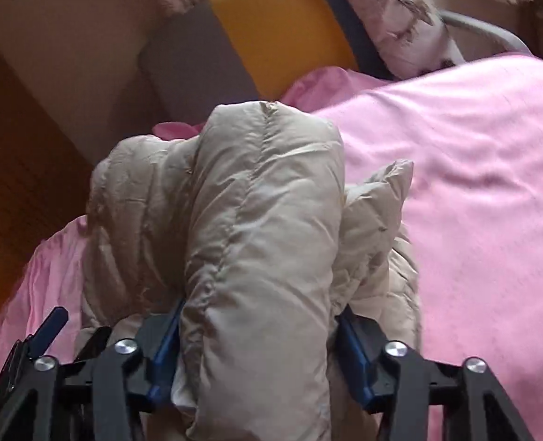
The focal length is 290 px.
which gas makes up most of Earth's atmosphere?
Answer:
Nitrogen
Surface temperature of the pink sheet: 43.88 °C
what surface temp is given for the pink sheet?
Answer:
43.88 °C
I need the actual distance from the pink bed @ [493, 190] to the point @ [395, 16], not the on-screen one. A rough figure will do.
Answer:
About 32in.
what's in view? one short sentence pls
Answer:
A shiny beige garment held by black gripper fingers, a pink sheet, and some cushions or fabric behind.
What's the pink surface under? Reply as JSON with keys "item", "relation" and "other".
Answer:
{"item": "pink sheet", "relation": "under", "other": "beige puffy garment"}
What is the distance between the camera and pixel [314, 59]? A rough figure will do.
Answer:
About 36in.
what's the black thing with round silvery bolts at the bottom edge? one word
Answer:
Gripper
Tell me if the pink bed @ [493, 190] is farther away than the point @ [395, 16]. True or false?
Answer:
False.
